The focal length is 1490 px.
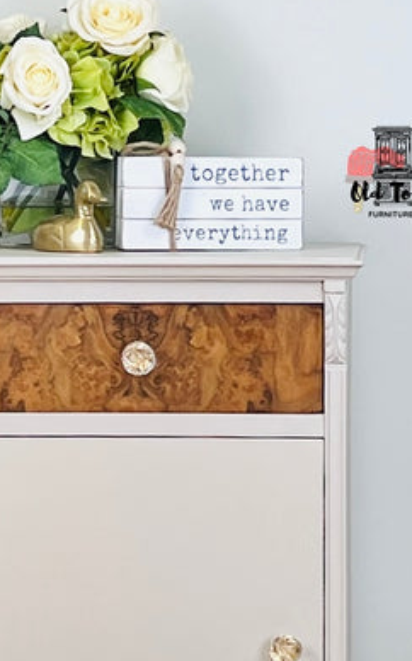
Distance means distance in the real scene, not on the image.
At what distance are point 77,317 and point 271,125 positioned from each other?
59cm

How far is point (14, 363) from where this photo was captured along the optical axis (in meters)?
1.82

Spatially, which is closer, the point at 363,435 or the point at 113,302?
the point at 113,302

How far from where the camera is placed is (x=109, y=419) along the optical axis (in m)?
1.83

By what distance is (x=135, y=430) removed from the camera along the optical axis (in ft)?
6.02

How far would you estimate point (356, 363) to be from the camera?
2.29 m

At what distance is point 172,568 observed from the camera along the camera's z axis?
1.85 metres

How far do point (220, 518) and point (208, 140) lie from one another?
2.18ft

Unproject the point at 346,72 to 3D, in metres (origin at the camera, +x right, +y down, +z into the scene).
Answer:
(0.21, -0.39, 2.25)

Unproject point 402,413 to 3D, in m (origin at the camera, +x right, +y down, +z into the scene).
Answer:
(0.30, 0.13, 2.29)

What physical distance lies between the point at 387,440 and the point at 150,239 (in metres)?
0.58

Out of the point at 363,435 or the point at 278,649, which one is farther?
the point at 363,435

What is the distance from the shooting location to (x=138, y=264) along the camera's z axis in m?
1.78

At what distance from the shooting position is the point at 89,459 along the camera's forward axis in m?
1.84

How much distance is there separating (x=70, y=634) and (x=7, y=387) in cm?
32

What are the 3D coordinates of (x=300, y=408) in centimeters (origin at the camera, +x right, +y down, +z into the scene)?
(12, 9, 183)

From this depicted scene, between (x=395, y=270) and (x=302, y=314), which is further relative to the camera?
(x=395, y=270)

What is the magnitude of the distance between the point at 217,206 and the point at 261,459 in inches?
13.1

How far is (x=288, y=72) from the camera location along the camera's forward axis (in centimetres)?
225

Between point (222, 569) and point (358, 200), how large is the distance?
673 millimetres

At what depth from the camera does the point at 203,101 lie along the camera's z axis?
2250 millimetres
